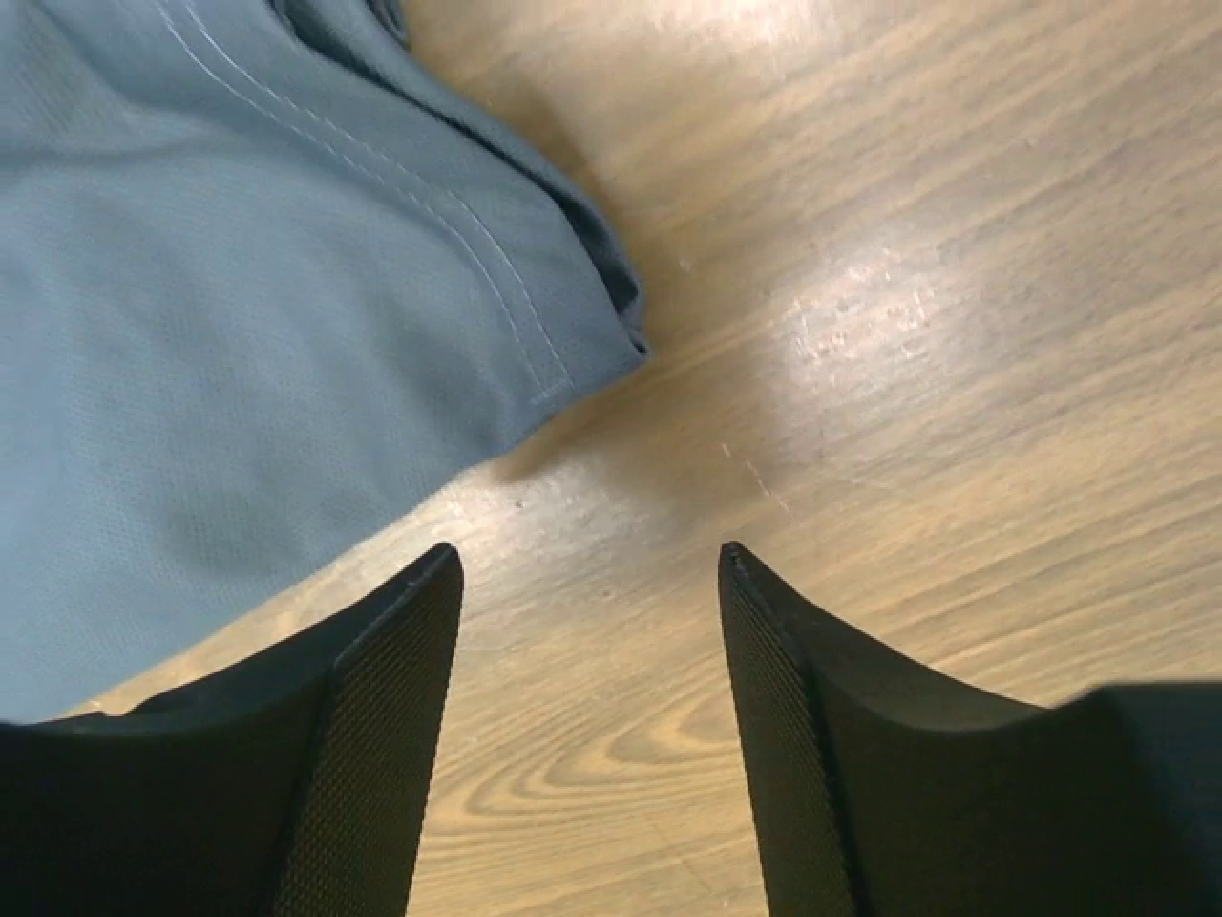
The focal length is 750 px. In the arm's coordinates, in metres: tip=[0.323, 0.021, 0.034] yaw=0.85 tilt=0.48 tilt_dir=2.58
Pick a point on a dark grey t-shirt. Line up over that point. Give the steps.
Dark grey t-shirt: at (298, 287)
Spot straight below the gripper: (597, 510)
Gap right in the picture: about -0.060 m
Gap up in the picture: about 0.050 m
Picture right, in the arm's axes = (cos(yaw), sin(yaw)) = (cos(0.85), sin(0.85)) = (0.660, 0.751)
Picture up, in the arm's axes = (-sin(yaw), cos(yaw)) = (-0.751, 0.660)
Move = gap right * picture right + gap up * picture up = -0.060 * (0.660, 0.751) + 0.050 * (-0.751, 0.660) = (-0.077, -0.012) m
Target = tip + move = (0.323, 0.021) + (-0.077, -0.012) = (0.246, 0.009) m
Distance to move = sqrt((-0.077)^2 + (-0.012)^2) = 0.078 m
Lined up before the move (within 0.02 m)? 0.078 >= 0.02, so no
